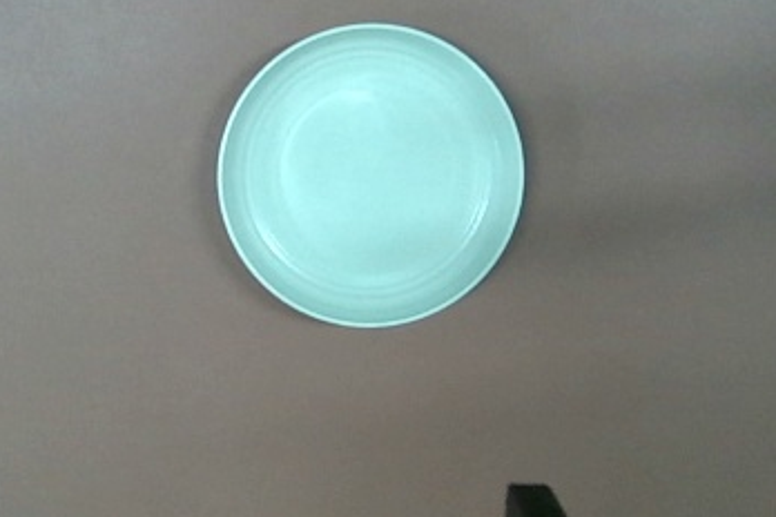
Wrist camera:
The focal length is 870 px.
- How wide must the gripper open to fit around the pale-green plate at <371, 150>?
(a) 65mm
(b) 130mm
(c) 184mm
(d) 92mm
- (c)
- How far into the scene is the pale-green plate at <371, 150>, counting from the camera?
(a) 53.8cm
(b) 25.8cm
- (a)
